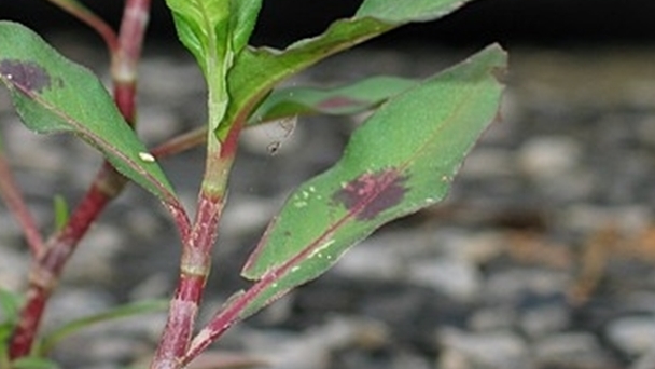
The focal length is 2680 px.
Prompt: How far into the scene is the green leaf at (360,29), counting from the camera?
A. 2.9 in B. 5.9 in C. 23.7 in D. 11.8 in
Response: D.

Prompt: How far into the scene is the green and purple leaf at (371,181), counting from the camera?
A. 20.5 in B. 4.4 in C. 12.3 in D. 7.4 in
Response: C.

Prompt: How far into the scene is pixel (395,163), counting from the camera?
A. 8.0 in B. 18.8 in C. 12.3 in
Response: C.

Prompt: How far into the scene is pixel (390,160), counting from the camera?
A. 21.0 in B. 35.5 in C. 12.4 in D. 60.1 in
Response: C.

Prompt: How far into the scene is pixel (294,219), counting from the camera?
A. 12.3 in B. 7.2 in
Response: A.

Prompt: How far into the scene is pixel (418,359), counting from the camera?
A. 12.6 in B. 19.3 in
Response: B.

